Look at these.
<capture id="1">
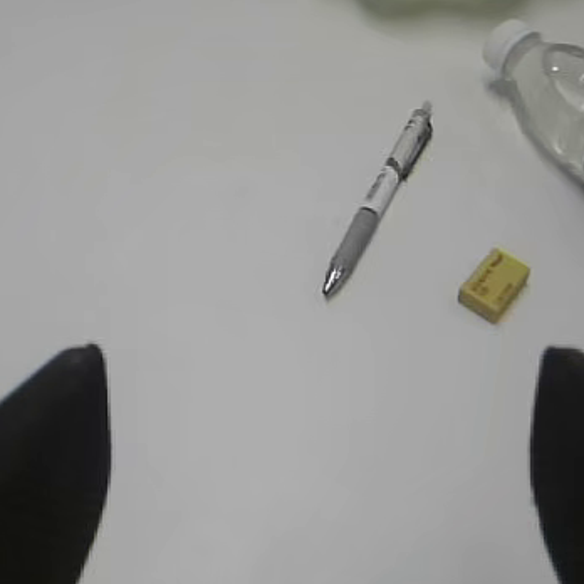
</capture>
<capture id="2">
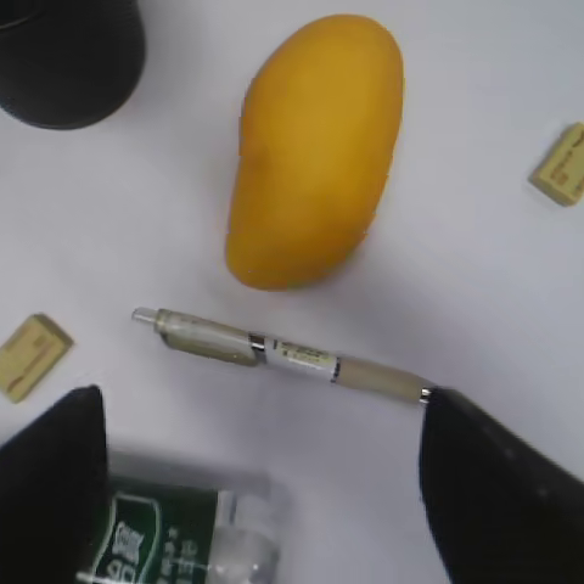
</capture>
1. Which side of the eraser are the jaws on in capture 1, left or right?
left
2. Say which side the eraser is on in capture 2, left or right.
left
